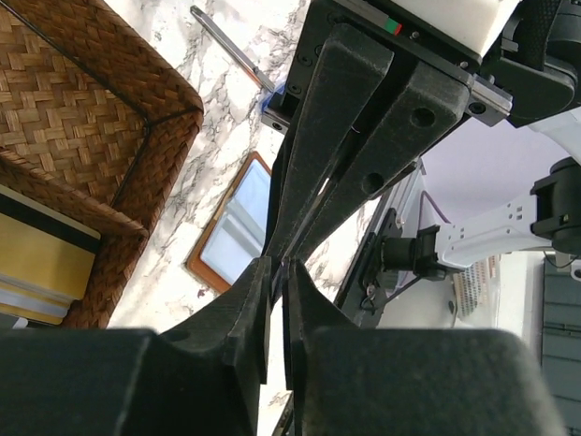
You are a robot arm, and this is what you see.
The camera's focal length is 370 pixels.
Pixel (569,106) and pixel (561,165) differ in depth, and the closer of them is pixel (569,106).
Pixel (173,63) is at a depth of three hundred forty-seven millimetres.
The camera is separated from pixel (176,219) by three hundred forty-seven millimetres.
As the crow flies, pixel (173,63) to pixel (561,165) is four hundred twelve millimetres.
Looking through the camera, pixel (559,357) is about two thousand two hundred eighty-five millimetres away.
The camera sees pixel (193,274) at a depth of three hundred fifty-nine millimetres.
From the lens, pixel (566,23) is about one hundred seventy-six millimetres away.
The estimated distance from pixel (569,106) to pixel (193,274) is three hundred nineteen millimetres.
